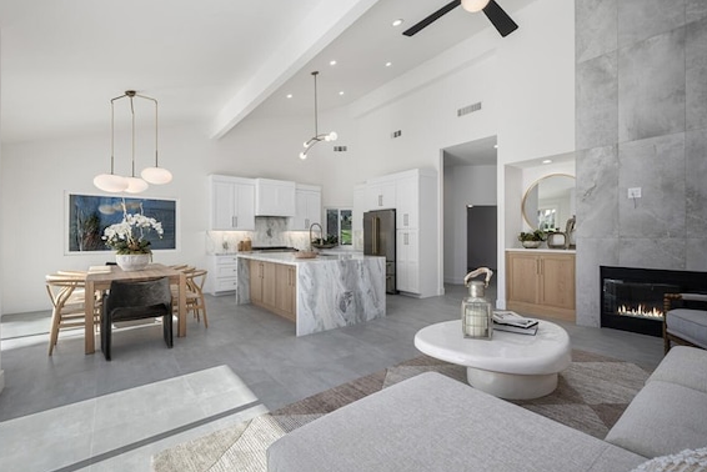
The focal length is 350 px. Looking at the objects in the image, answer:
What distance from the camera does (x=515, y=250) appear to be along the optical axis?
5194 mm

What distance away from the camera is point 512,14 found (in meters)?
5.15

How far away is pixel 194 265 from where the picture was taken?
23.4ft

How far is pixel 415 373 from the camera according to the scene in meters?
2.82

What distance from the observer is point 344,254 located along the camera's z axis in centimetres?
553

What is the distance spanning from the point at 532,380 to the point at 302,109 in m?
7.54

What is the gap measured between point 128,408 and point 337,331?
7.34 ft

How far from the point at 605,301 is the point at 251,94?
538 cm

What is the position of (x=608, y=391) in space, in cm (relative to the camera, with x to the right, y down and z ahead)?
(186, 113, 248)

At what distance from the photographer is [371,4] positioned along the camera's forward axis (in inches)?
117

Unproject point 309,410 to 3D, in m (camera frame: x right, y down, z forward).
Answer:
(-0.29, 1.15, 2.31)

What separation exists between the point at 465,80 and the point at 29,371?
22.7 feet

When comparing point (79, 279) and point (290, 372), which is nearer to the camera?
point (290, 372)

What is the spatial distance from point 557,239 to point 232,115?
17.8ft

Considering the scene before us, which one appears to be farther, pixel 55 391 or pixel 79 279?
pixel 79 279

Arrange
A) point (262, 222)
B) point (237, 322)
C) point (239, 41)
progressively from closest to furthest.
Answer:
point (239, 41) < point (237, 322) < point (262, 222)

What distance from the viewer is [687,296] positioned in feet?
9.80

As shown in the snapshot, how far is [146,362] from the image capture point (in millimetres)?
3274

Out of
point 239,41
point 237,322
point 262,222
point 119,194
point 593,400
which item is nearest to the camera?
point 593,400

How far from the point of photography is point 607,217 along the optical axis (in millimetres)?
4157

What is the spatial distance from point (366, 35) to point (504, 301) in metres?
4.53

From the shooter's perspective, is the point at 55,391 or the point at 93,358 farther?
the point at 93,358

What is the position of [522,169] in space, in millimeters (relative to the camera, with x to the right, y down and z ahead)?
(2813, -1108, 5696)
